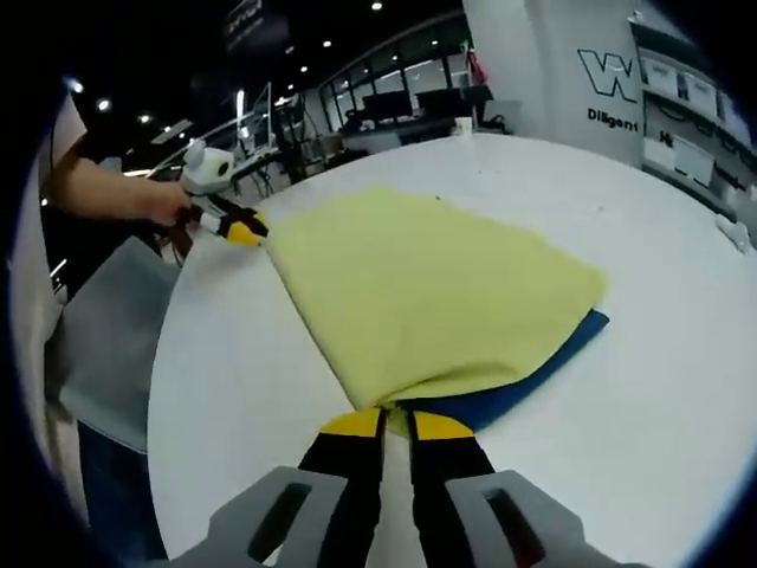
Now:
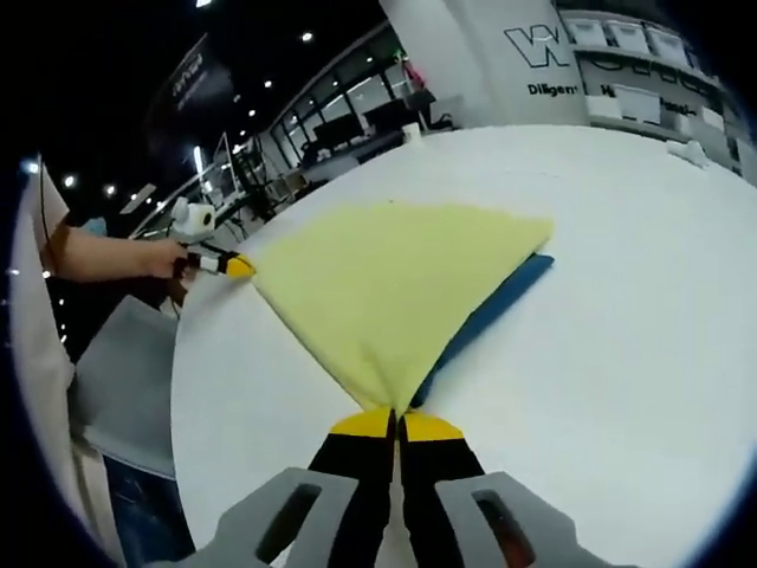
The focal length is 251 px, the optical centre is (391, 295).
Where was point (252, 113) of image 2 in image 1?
[304, 69]
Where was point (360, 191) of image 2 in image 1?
[400, 176]
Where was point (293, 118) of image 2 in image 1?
[345, 83]
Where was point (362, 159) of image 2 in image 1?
[405, 139]
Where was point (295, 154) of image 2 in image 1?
[338, 118]
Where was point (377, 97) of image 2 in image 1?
[434, 81]
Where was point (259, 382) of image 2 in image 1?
[250, 384]
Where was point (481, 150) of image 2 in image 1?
[536, 167]
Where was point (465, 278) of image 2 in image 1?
[506, 332]
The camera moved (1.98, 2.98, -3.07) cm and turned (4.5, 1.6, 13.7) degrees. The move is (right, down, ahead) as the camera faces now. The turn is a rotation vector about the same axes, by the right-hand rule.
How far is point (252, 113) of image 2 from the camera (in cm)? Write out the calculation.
Same point in image 1: (304, 69)
Lens distortion: too large to triangulate
Estimated depth ≈ 380.4 cm
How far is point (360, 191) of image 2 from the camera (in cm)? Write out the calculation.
Same point in image 1: (400, 176)
Lens distortion: too large to triangulate
Estimated depth ≈ 52.1 cm
